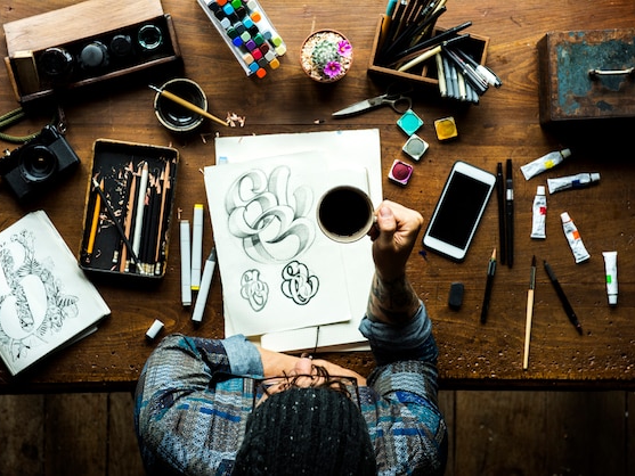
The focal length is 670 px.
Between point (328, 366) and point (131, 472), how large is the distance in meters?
0.94

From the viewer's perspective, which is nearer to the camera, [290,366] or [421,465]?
[421,465]

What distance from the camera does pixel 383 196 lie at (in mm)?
1343

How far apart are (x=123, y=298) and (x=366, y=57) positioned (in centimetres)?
68

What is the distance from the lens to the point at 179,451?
3.39 feet

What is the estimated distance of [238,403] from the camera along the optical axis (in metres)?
1.13

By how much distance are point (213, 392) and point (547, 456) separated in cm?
117

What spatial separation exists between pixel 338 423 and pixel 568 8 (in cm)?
98

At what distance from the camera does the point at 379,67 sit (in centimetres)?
129

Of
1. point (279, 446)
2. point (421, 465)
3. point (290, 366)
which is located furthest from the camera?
point (290, 366)

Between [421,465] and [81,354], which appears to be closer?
[421,465]

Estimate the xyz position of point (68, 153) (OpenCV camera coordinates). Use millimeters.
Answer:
(-486, -166, 1316)

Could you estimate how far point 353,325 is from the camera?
4.41 feet

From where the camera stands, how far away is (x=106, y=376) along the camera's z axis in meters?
1.33

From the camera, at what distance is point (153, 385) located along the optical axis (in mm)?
1131

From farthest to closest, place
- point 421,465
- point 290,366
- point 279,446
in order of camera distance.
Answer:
1. point 290,366
2. point 421,465
3. point 279,446

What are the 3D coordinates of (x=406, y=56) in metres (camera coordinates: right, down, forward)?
(0.17, -0.35, 1.30)

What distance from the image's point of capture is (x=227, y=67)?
1347mm

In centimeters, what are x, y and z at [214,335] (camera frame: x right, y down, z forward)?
(-21, 19, 134)

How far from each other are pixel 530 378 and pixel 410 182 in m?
0.46

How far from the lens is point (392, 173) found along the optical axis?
134 cm

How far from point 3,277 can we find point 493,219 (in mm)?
977
